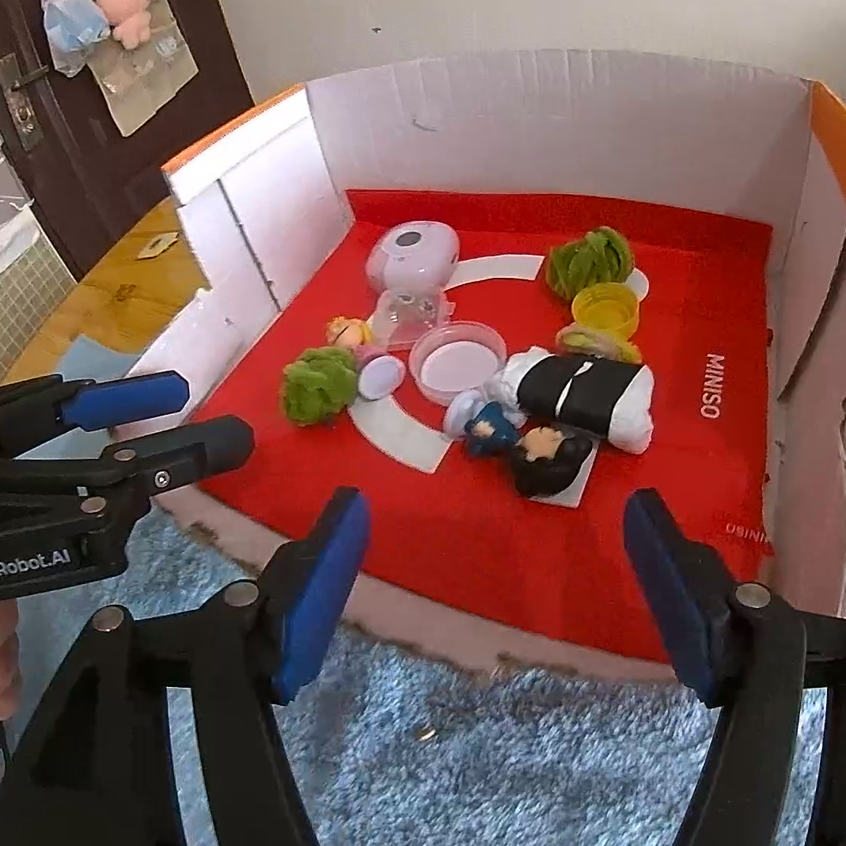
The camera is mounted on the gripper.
(1) Would a person carrying the dark-haired figurine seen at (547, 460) over to the open-fronted cardboard box seen at (275, 193) have to move it toward the right or the left side of the photo?
Solution: left
(2) The spot occupied by the dark-haired figurine seen at (547, 460) is where the blue fluffy towel seen at (543, 782) needs to end up; what move in the camera's left/right, up/down and forward/back directions gets it there?
Solution: 0.1 inches right, then 3.6 inches up, then 1.9 inches forward
(3) From the camera's viewpoint, does the open-fronted cardboard box seen at (275, 193) sit closer or farther than the blue fluffy towel seen at (543, 782)?
Solution: farther
(4) Is the width of the dark-haired figurine larger than 0.5 inches?
Solution: yes
(5) Which is it in the photo: is the open-fronted cardboard box seen at (275, 193) up or down from the blue fluffy towel seen at (543, 782)?
Solution: up
